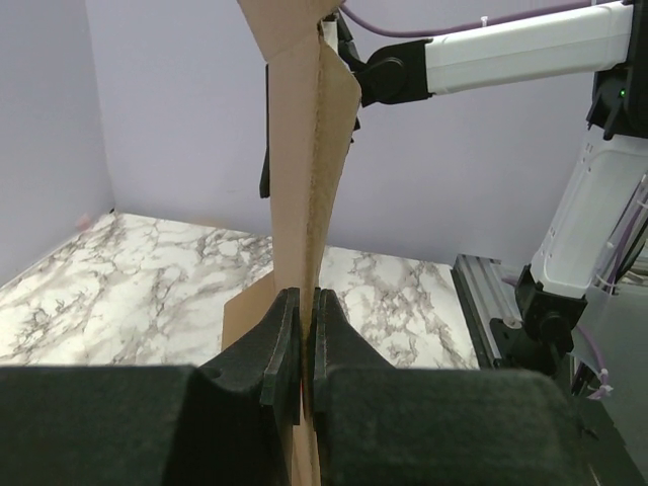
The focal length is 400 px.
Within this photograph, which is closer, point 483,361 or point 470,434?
point 470,434

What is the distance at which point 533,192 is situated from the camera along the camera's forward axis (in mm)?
758

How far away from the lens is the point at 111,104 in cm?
75.3

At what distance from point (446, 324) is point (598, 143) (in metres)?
0.344

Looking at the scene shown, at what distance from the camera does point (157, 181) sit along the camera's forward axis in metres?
0.821

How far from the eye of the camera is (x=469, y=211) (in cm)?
78.8

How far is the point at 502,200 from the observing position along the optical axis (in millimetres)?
772

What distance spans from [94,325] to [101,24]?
0.523 meters

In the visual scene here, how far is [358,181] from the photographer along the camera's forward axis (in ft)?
2.560

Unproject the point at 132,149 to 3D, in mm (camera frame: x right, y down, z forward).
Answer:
(-393, -198, 792)

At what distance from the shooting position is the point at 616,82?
0.378 metres

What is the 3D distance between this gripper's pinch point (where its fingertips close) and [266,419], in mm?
89

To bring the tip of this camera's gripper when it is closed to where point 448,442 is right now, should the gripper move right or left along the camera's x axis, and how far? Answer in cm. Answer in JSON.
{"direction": "right", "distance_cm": 1.6}

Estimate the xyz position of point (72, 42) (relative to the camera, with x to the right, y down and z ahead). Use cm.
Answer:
(-42.6, -34.4, 65.5)

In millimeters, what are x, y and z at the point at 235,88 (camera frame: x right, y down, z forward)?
(-168, -290, 720)

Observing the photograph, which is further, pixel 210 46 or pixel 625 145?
pixel 210 46

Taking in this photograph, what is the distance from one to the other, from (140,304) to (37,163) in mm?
289

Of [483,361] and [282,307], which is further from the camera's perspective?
[483,361]

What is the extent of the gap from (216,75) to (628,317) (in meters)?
0.869

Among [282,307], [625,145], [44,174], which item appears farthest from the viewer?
[44,174]

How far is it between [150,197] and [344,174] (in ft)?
1.368

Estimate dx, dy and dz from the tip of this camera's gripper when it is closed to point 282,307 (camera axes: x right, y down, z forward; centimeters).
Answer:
(-0.7, -0.1, -3.0)

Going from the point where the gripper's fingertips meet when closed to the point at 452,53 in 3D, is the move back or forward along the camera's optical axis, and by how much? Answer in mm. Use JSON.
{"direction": "forward", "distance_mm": 233}

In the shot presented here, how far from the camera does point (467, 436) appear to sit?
0.030 meters

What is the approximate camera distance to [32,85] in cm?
59.2

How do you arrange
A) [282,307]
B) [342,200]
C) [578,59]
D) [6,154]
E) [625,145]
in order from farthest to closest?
[342,200], [6,154], [625,145], [578,59], [282,307]

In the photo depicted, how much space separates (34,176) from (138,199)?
0.229m
